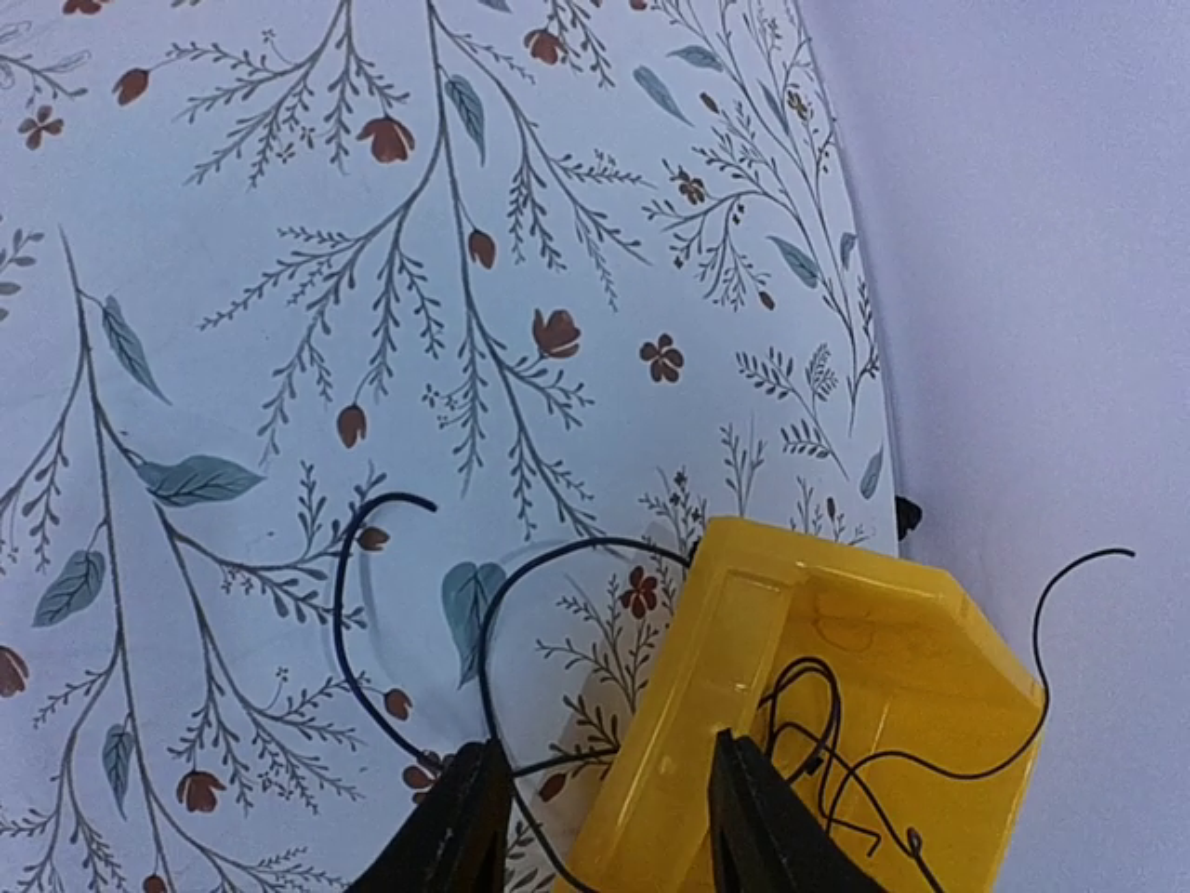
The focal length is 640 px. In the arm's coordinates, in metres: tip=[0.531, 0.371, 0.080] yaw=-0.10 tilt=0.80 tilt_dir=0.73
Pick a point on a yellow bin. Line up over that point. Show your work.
Yellow bin: at (837, 652)
Going straight down, the gripper lands at: (444, 679)
Gap right in the picture: about 0.134 m
Gap up in the picture: about -0.010 m (measured in the arm's xy plane; from this camera angle, the point appears above the landing spot)
Picture right, in the arm's axes = (cos(yaw), sin(yaw)) = (cos(-0.10), sin(-0.10)) = (0.995, -0.100)
Picture up, in the arm's axes = (-sin(yaw), cos(yaw)) = (0.100, 0.995)
Move = gap right * picture right + gap up * picture up = 0.134 * (0.995, -0.100) + (-0.010) * (0.100, 0.995) = (0.132, -0.023) m
Goal = tip + move = (0.531, 0.371) + (0.132, -0.023) = (0.663, 0.348) m
Distance to move = sqrt(0.132^2 + (-0.023)^2) = 0.134 m
Already lined up (within 0.02 m)? 0.134 >= 0.02, so no
